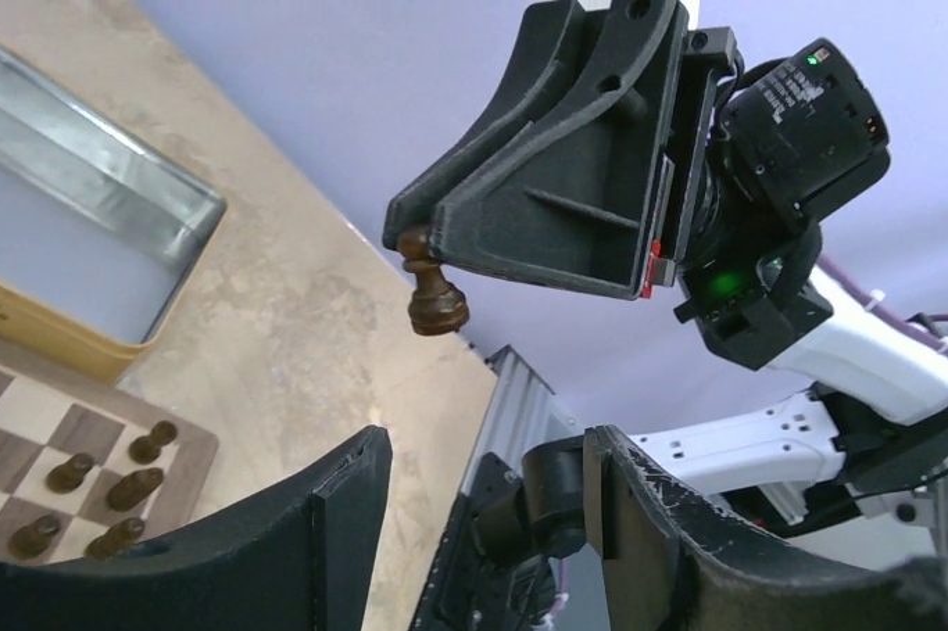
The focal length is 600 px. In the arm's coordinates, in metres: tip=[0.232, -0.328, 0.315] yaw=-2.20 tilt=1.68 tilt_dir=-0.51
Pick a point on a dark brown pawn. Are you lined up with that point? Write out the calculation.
Dark brown pawn: at (64, 479)
Where the gripper would land if lowered vertically: below the image
Error right in the image ≈ -0.065 m
Error up in the image ≈ 0.096 m
Image right, in the arm's axes = (cos(yaw), sin(yaw)) = (cos(-2.20), sin(-2.20)) = (-0.589, -0.808)
Image up, in the arm's axes = (-sin(yaw), cos(yaw)) = (0.808, -0.589)
Move = error right × image right + error up × image up = -0.065 × (-0.589, -0.808) + 0.096 × (0.808, -0.589) = (0.116, -0.004) m
Target = tip + move = (0.232, -0.328) + (0.116, -0.004) = (0.348, -0.332) m
Distance to move = √(0.116² + (-0.004)²) = 0.116 m
Lined up (within 0.02 m)? 0.116 ≥ 0.02, so no
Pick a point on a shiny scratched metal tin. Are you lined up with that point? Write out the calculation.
Shiny scratched metal tin: at (64, 208)
Where the gripper would land if lowered vertically: below the image
Error right in the image ≈ -0.172 m
Error up in the image ≈ 0.292 m
Image right, in the arm's axes = (cos(yaw), sin(yaw)) = (cos(-2.20), sin(-2.20)) = (-0.589, -0.808)
Image up, in the arm's axes = (-sin(yaw), cos(yaw)) = (0.808, -0.589)
Move = error right × image right + error up × image up = -0.172 × (-0.589, -0.808) + 0.292 × (0.808, -0.589) = (0.337, -0.033) m
Target = tip + move = (0.232, -0.328) + (0.337, -0.033) = (0.569, -0.361) m
Distance to move = √(0.337² + (-0.033)²) = 0.339 m
Lined up (within 0.02 m)? 0.339 ≥ 0.02, so no
